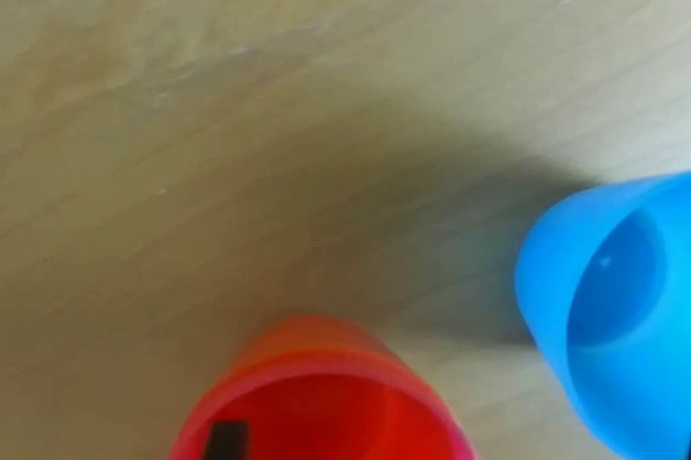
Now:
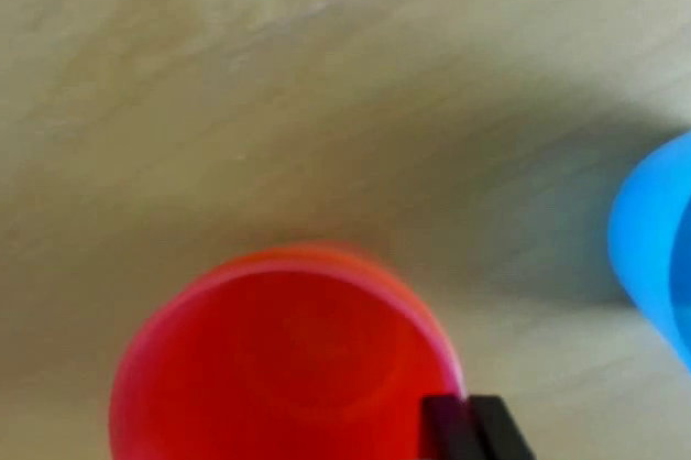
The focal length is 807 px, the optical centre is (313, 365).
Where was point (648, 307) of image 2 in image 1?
[546, 349]
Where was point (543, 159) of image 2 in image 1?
[454, 204]
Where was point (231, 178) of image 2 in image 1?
[152, 212]
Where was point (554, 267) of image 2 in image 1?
[463, 307]
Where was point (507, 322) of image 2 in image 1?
[419, 358]
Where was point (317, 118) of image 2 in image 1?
[238, 157]
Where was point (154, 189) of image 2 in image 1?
[74, 220]
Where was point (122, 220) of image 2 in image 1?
[41, 250]
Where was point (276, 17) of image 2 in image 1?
[199, 56]
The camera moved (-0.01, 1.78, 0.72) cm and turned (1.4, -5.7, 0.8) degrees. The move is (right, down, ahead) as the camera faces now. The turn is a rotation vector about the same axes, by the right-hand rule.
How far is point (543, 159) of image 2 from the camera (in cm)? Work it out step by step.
Match in image 1: (454, 204)
Lens distortion: small
Corrected for the turn = (454, 204) rotated by (-1.4, 5.7, -0.8) degrees = (535, 218)
Shift in y = 218 - 159 = 59 px
Pixels from centre = 218 - 365 = -147 px
Depth = (focal length * move down - pixels from centre * move ahead) / shift = (807 * 1.78 - (-147) * 0.72) / 59 = (1436.46 - (-105.84)) / 59 = 1542.3 / 59 = 26.1 cm
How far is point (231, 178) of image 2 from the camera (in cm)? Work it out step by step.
Match in image 1: (152, 212)
Lens distortion: small
Corrected for the turn = (152, 212) rotated by (-1.4, 5.7, -0.8) degrees = (233, 236)
Shift in y = 236 - 178 = 58 px
Pixels from centre = 236 - 365 = -129 px
Depth = (focal length * move down - pixels from centre * move ahead) / shift = (807 * 1.78 - (-129) * 0.72) / 58 = (1436.46 - (-92.88)) / 58 = 1529.34 / 58 = 26.4 cm
